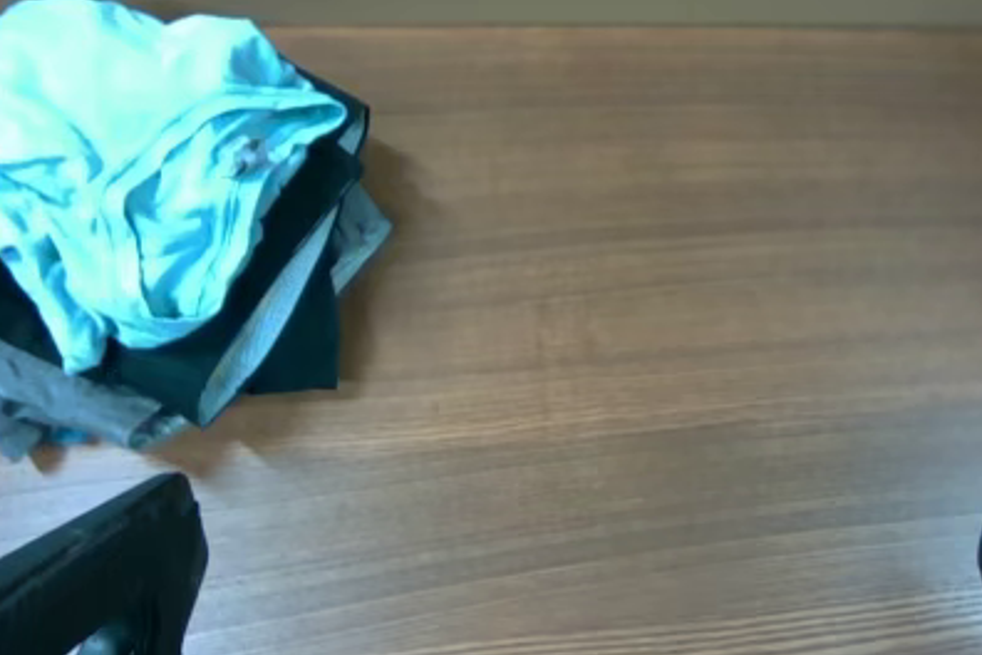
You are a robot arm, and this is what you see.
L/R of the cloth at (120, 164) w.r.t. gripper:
left
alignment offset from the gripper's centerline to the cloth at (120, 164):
left 25.6 cm, down 8.5 cm
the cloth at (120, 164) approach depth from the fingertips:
32.8 cm
